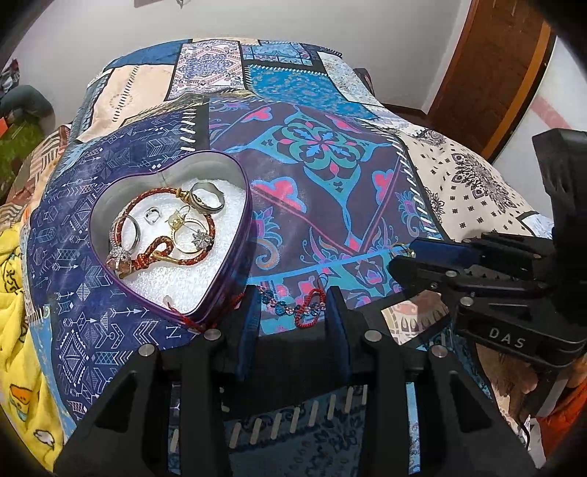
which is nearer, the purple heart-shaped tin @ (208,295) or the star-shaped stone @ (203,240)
purple heart-shaped tin

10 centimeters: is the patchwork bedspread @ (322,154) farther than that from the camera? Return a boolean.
True

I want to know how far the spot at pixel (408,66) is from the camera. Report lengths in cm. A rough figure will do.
125

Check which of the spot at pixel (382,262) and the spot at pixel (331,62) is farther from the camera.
spot at pixel (331,62)

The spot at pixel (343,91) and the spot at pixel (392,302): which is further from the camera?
spot at pixel (343,91)

